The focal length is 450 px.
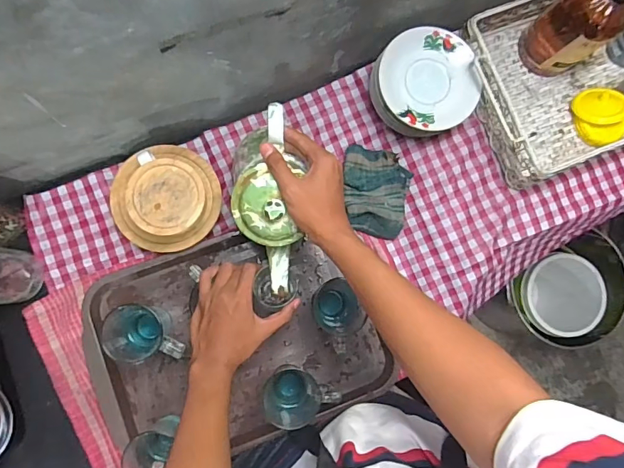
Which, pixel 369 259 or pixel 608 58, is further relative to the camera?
pixel 608 58

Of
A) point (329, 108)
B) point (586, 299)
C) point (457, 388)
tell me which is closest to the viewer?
point (457, 388)

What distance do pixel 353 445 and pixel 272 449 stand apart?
0.167 meters

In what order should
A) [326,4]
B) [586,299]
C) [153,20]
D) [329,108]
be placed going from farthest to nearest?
[586,299] → [329,108] → [326,4] → [153,20]

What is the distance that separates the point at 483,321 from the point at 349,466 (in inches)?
47.12

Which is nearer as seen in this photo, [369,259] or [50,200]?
[369,259]

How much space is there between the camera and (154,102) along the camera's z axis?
59.0 cm

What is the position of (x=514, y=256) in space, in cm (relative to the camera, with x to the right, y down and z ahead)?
(34.2, 3.8, 76.0)

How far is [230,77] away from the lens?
606 mm

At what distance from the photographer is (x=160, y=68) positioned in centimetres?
51.9

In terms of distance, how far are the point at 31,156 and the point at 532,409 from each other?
65.1 cm

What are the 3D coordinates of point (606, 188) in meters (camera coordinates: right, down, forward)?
(0.470, -0.073, 0.719)

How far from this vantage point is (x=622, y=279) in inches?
48.82

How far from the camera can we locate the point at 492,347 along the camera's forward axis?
0.360 metres

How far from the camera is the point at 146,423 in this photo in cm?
65.0

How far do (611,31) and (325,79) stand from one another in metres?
0.394

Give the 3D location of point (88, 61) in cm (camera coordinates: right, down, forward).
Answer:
(-22.5, -17.4, 45.2)

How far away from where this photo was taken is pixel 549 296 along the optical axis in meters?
1.358

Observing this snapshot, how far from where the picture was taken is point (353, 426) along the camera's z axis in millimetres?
506

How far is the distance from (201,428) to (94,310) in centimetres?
31.8

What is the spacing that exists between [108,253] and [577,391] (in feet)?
5.052

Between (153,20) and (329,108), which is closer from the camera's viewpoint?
(153,20)

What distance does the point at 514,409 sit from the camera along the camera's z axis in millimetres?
323
